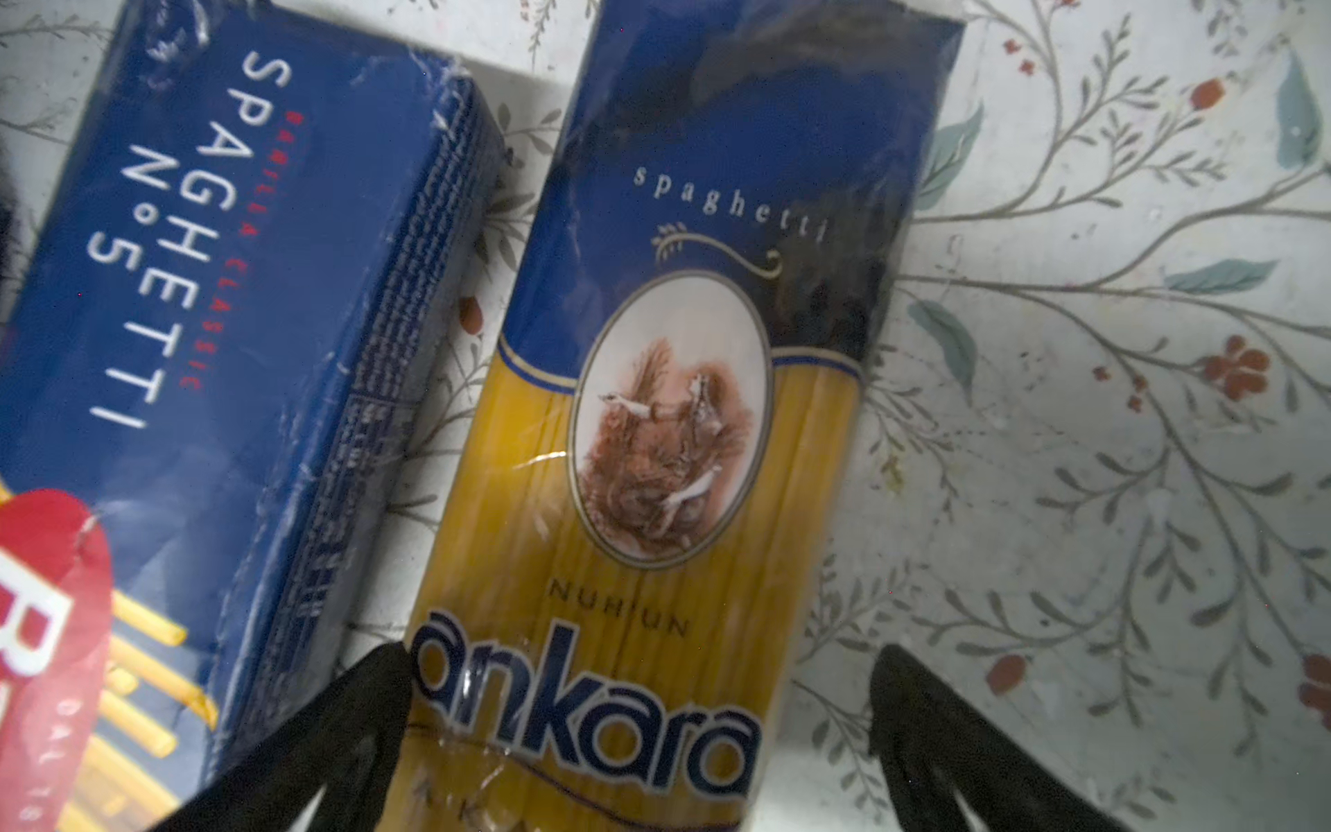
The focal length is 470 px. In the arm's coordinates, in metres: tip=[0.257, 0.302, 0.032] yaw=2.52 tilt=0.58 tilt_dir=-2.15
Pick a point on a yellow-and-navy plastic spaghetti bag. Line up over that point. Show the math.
Yellow-and-navy plastic spaghetti bag: at (607, 619)
Spot straight below the gripper: (636, 672)
Gap right in the picture ≈ -0.005 m
Gap up in the picture ≈ 0.011 m
Picture right, in the arm's axes = (cos(yaw), sin(yaw)) = (cos(2.52), sin(2.52)) = (-0.813, 0.582)
Picture up, in the arm's axes = (-sin(yaw), cos(yaw)) = (-0.582, -0.813)
Move = gap right × picture right + gap up × picture up = -0.005 × (-0.813, 0.582) + 0.011 × (-0.582, -0.813) = (-0.002, -0.012) m
Target = tip + move = (0.257, 0.302) + (-0.002, -0.012) = (0.255, 0.290) m
Distance to move = √((-0.002)² + (-0.012)²) = 0.012 m
Lined up before the move (within 0.02 m)? 0.012 < 0.02, so yes
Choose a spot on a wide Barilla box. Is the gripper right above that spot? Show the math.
Wide Barilla box: at (224, 333)
Spot straight below the gripper: (636, 672)
Gap right in the picture ≈ -0.072 m
Gap up in the picture ≈ 0.061 m
Picture right, in the arm's axes = (cos(yaw), sin(yaw)) = (cos(2.52), sin(2.52)) = (-0.813, 0.582)
Picture up, in the arm's axes = (-sin(yaw), cos(yaw)) = (-0.582, -0.813)
Move = gap right × picture right + gap up × picture up = -0.072 × (-0.813, 0.582) + 0.061 × (-0.582, -0.813) = (0.023, -0.091) m
Target = tip + move = (0.257, 0.302) + (0.023, -0.091) = (0.280, 0.211) m
Distance to move = √(0.023² + (-0.091)²) = 0.094 m
Lined up (within 0.02 m)? 0.094 ≥ 0.02, so no
